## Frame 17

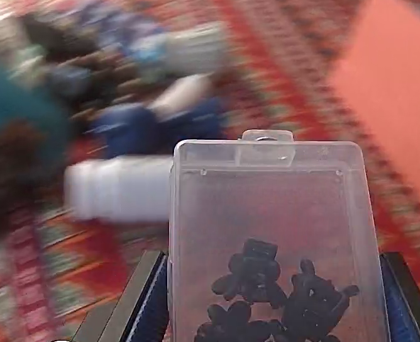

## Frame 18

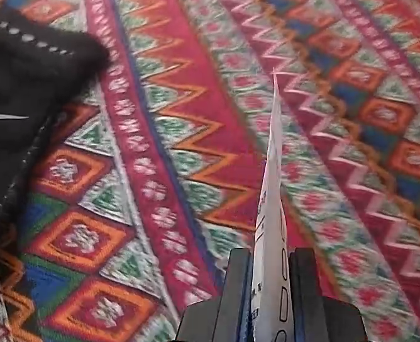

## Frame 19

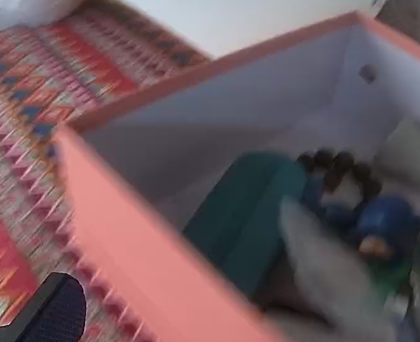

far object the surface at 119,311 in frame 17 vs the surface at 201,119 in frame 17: The surface at 201,119 in frame 17.
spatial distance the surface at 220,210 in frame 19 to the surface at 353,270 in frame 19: 4.4 inches.
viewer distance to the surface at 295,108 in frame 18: 9.7 inches.
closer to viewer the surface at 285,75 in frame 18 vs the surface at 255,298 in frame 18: The surface at 255,298 in frame 18.
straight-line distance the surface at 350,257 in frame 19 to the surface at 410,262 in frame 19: 2.0 inches.
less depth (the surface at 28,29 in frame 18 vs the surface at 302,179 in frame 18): The surface at 302,179 in frame 18.
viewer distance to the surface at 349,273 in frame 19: 11.3 inches.
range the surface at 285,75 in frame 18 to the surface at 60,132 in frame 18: 5.9 inches.
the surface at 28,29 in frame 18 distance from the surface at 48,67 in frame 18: 1.9 inches.
